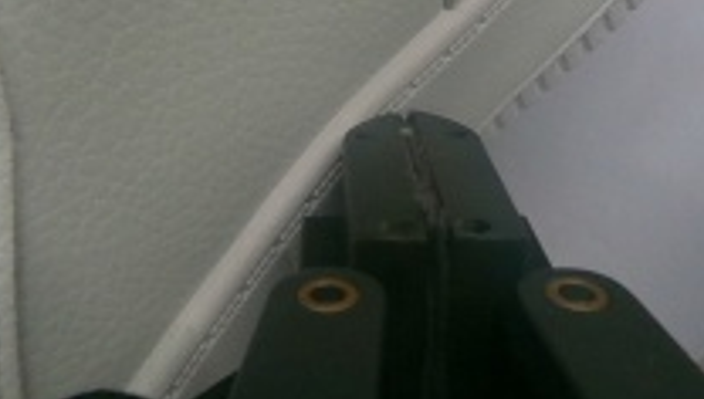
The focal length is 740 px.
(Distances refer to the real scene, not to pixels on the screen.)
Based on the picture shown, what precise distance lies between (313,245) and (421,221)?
0.014 meters

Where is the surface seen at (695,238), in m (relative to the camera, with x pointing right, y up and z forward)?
(0.083, -0.009, 0.179)

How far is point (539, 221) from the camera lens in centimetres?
17.9

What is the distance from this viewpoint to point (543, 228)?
0.178m

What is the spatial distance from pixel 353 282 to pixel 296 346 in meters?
0.011

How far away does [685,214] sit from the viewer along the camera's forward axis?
0.181 m

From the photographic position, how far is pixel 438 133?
0.343 feet

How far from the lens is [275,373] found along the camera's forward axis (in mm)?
63

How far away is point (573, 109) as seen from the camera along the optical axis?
0.617 feet

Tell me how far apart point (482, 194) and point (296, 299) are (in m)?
0.028

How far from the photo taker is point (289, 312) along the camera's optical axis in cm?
7.1

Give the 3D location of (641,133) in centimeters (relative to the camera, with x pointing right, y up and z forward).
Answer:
(7.3, 1.7, 18.7)

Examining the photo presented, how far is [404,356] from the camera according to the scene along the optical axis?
0.082m

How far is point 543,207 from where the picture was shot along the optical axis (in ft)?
0.590

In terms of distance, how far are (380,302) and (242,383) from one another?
17 mm

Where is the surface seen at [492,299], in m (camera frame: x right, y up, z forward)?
(0.015, -0.011, 0.081)
